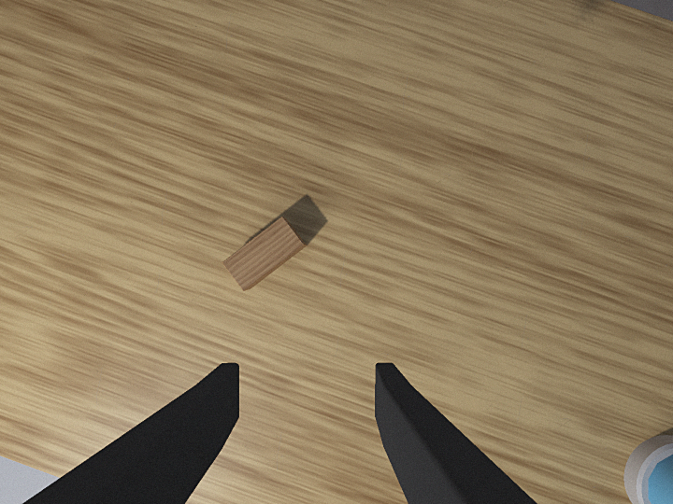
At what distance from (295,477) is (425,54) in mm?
471

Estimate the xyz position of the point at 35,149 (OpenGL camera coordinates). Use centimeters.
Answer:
(-32.5, 11.1, -42.4)

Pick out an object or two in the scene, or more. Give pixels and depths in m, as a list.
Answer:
- block (264, 254): 0.387 m

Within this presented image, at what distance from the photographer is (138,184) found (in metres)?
0.422

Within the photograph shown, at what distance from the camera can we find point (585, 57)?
0.421 metres

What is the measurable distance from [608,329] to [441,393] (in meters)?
0.188

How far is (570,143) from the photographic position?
0.419 meters

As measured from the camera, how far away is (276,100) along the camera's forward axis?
0.423m

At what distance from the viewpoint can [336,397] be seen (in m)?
0.415

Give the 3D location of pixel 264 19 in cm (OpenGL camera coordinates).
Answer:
(-7.7, 25.3, -42.6)

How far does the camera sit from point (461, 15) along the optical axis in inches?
16.68

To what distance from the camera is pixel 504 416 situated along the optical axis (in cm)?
41.2

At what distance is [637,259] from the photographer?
16.35 inches

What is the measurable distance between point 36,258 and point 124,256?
0.095m

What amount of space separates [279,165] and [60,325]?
290mm
